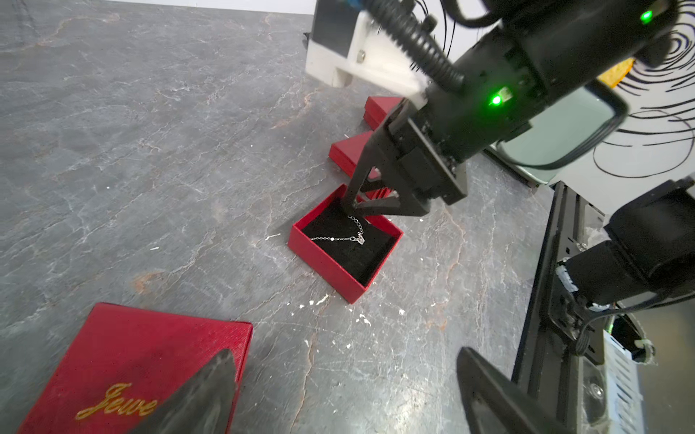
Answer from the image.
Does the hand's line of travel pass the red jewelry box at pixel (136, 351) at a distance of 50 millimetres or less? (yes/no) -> No
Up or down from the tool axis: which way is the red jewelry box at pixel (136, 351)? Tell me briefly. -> The gripper should go down.
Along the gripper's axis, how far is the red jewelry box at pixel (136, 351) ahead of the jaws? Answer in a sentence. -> To be level with the red jewelry box at pixel (136, 351), the gripper must still advance 2.3 centimetres.
